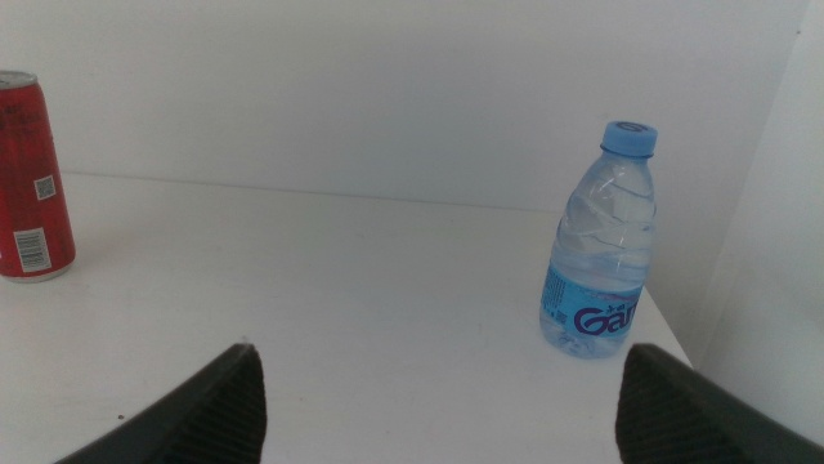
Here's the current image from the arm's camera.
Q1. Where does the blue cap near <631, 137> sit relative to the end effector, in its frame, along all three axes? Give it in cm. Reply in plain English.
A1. 12.2 cm right, 0.7 cm up and 24.2 cm forward from the fingertips.

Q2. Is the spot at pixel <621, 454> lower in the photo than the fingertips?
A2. Yes.

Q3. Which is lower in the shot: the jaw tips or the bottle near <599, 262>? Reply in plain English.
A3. The jaw tips are lower in the shot.

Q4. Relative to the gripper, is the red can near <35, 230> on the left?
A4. Yes

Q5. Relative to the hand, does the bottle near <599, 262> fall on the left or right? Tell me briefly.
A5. Going by the photo, right.

